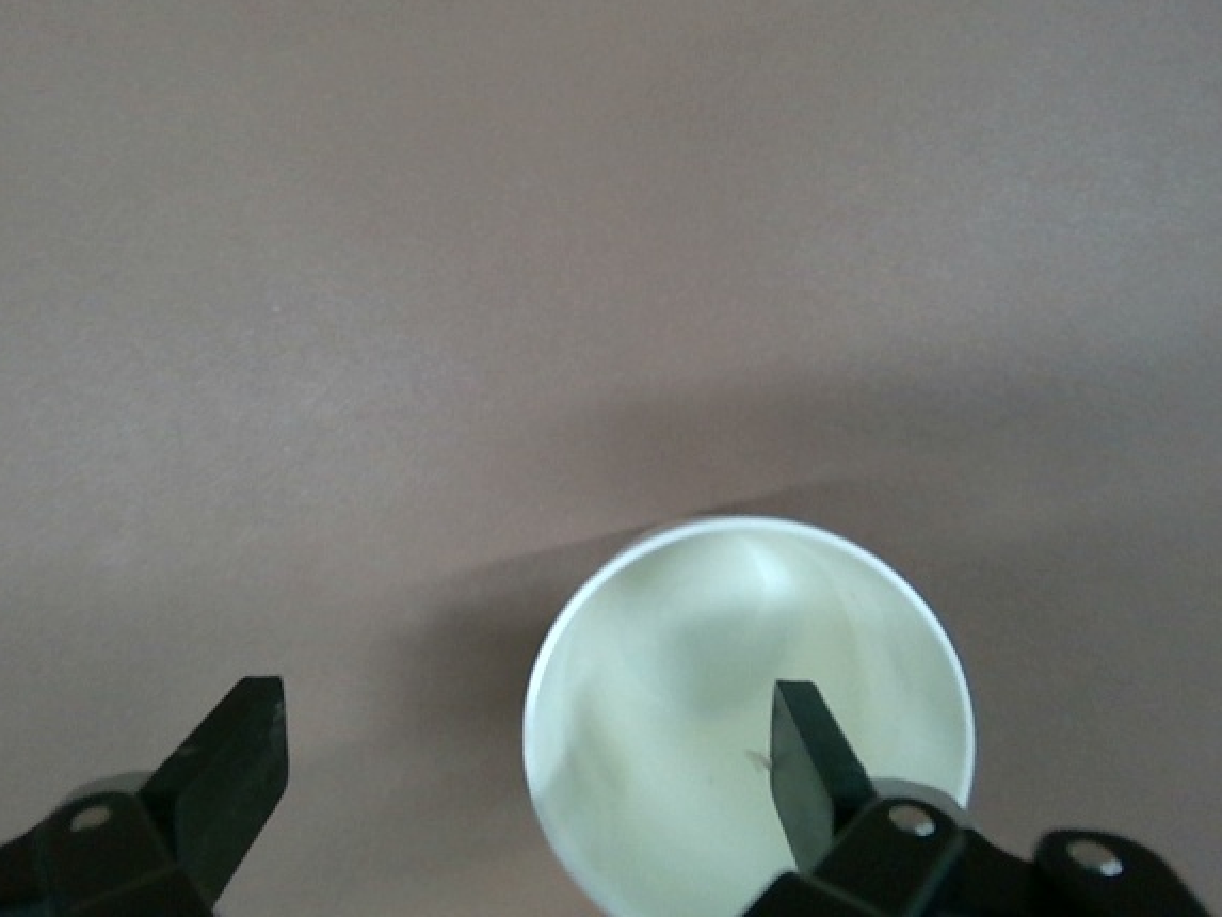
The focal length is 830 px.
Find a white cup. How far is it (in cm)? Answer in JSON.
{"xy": [662, 662], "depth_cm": 21.5}
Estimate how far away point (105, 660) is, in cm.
22.5
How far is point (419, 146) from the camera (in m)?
0.225
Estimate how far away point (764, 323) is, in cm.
22.4
